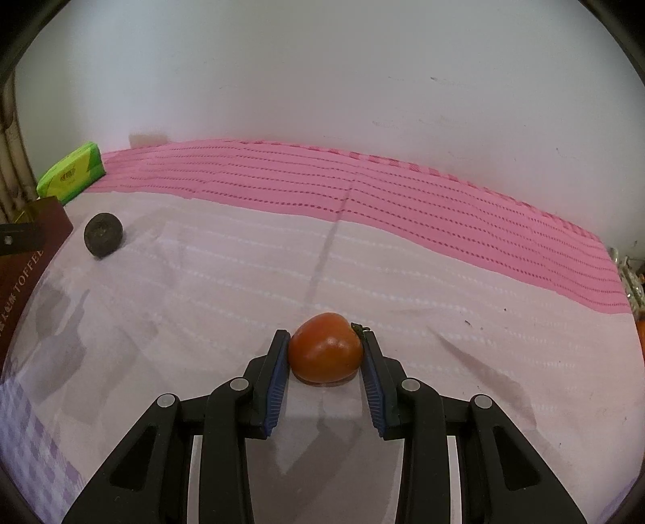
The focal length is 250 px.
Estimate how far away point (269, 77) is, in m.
0.24
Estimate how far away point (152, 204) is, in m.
0.21
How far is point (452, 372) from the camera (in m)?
0.12
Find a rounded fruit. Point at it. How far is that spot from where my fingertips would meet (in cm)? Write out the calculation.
Where the fingertips would meet: at (325, 341), depth: about 12.9 cm
Rounded fruit: at (325, 349), depth: about 10.2 cm
Forward = object depth - fingertip depth = 10.2 - 12.9 = -2.7 cm
Right of the fingertips: about 0.0 cm
Down from the fingertips: about -0.4 cm
Total distance = sqrt(forward^2 + right^2 + down^2) = sqrt((-2.7)^2 + 0.0^2 + (-0.4)^2) = 2.7 cm
